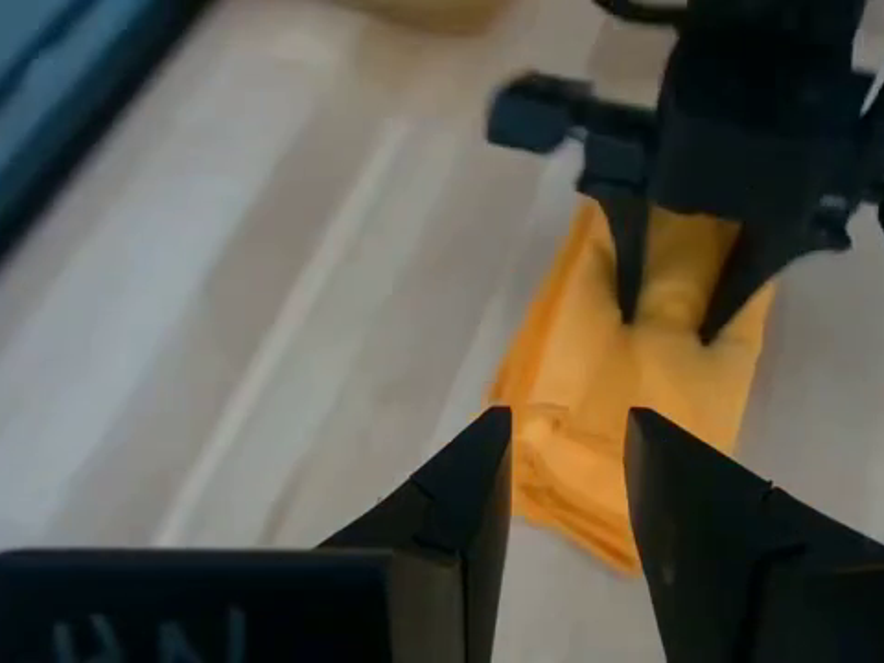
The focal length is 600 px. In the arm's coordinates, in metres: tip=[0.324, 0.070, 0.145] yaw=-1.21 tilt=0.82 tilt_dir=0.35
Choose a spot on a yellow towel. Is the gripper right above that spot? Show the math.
Yellow towel: at (590, 367)
Where the gripper would land: (536, 552)
Offset right in the picture ≈ 0.026 m
Offset up in the picture ≈ 0.081 m
Picture right, in the arm's axes = (cos(yaw), sin(yaw)) = (cos(-1.21), sin(-1.21)) = (0.353, -0.936)
Picture up, in the arm's axes = (-sin(yaw), cos(yaw)) = (0.936, 0.353)
Move = offset right × picture right + offset up × picture up = 0.026 × (0.353, -0.936) + 0.081 × (0.936, 0.353) = (0.085, 0.004) m
Target = tip + move = (0.324, 0.070) + (0.085, 0.004) = (0.409, 0.074) m
Length of the move = √(0.085² + 0.004²) = 0.085 m
Lined up (within 0.02 m)? 0.085 ≥ 0.02, so no
